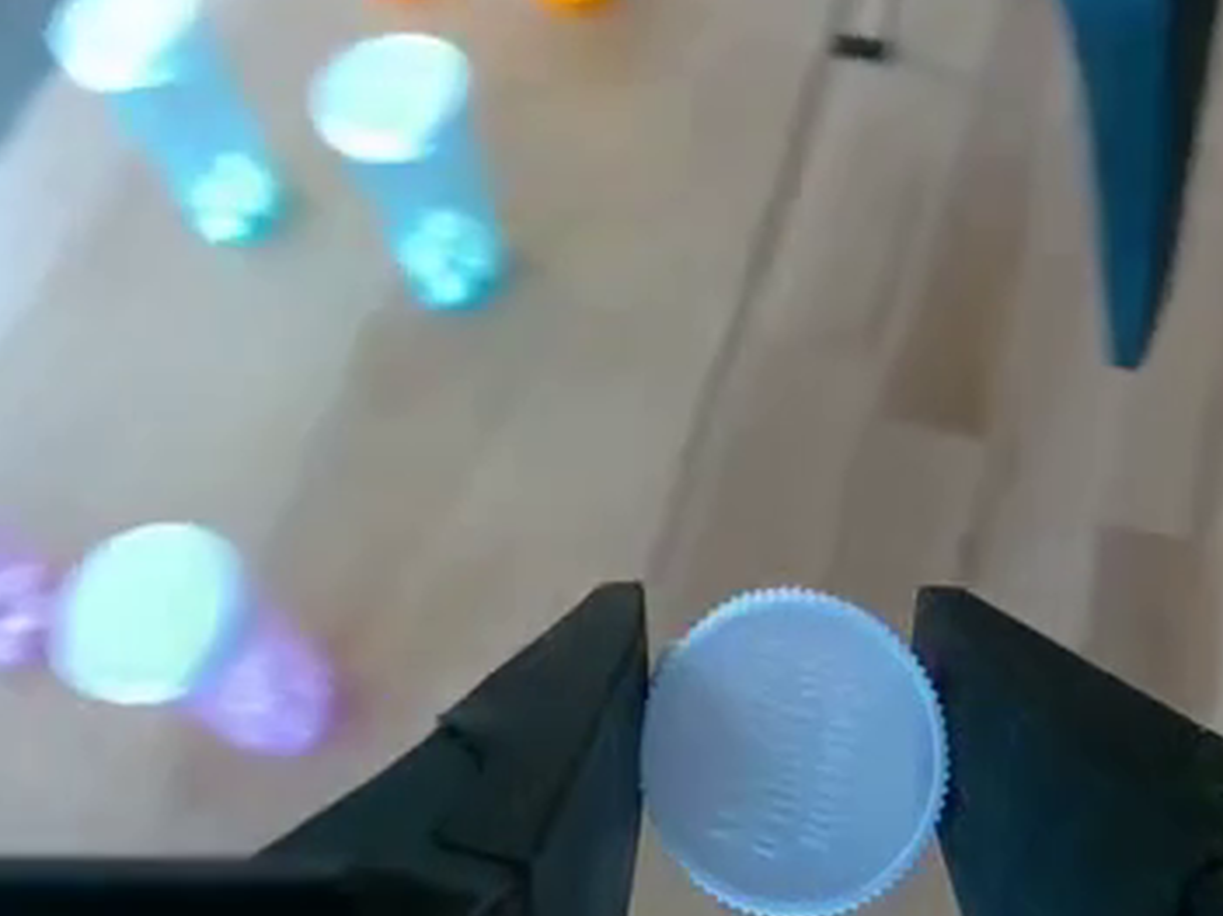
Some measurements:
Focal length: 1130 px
If the image were rotated by two quarter turns, would the pink bottle near (175, 639) sit on the left or right? -> right
Rotate this picture by 180°. Which side is the pink bottle near (175, 639) on relative to the white cap near (796, 729), right or left? -> right
Suppose a fan blew on the white cap near (796, 729) from the side that faces away from the centre of the picture. Which way would it get pushed, left or right? -> left
Towing the white cap near (796, 729) and the pink bottle near (175, 639) away from the lens together, is the white cap near (796, 729) the trailing one? -> yes
